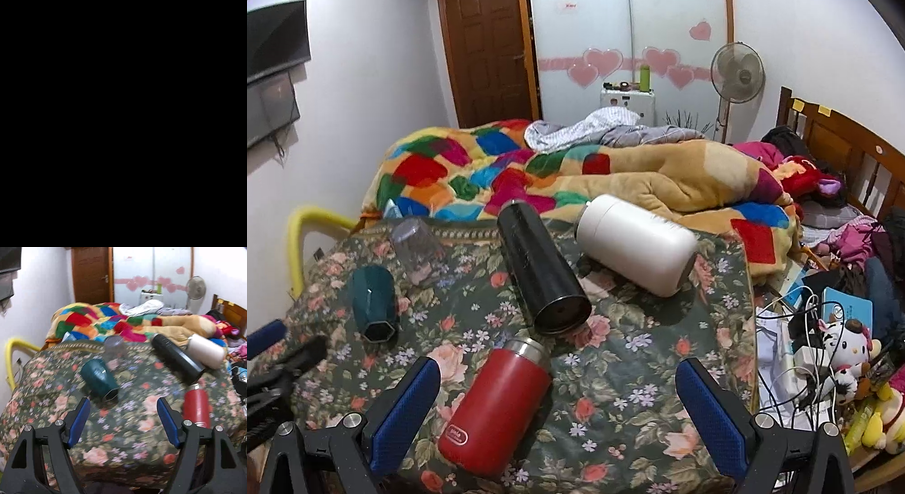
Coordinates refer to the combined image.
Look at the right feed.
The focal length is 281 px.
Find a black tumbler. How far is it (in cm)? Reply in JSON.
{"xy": [542, 273], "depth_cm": 27.4}
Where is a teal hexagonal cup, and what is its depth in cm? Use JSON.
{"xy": [373, 303], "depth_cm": 28.3}
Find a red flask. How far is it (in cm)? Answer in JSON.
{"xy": [497, 409], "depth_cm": 18.9}
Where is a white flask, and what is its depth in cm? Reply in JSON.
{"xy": [637, 250], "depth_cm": 27.9}
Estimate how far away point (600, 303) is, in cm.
31.4
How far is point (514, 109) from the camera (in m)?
2.264
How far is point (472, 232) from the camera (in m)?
0.560
